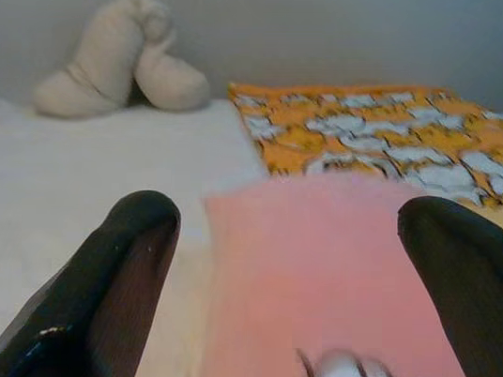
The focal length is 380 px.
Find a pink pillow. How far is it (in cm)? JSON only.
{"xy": [316, 278], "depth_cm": 24.2}
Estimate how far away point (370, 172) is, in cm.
69.3
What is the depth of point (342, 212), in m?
0.305
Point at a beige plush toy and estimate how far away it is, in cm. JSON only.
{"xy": [133, 27], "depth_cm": 99.4}
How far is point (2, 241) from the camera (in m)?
0.499
